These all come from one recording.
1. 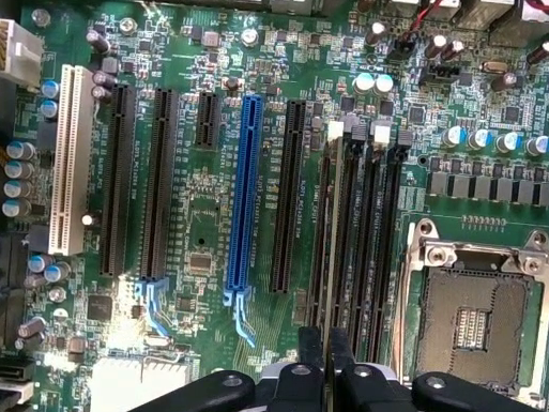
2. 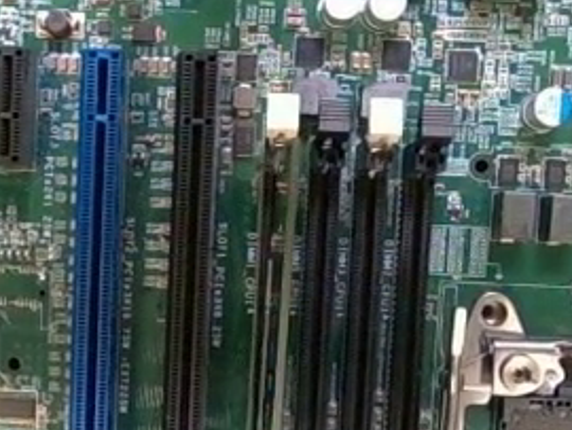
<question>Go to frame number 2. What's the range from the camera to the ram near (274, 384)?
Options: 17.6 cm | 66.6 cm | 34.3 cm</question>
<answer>17.6 cm</answer>
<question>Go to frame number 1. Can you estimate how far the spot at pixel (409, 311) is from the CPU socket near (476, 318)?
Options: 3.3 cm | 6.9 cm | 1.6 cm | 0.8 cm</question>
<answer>3.3 cm</answer>
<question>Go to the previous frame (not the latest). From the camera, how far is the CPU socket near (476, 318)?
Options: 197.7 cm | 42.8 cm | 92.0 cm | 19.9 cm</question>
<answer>19.9 cm</answer>
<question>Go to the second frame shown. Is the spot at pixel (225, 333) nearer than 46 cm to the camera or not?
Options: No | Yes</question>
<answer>Yes</answer>
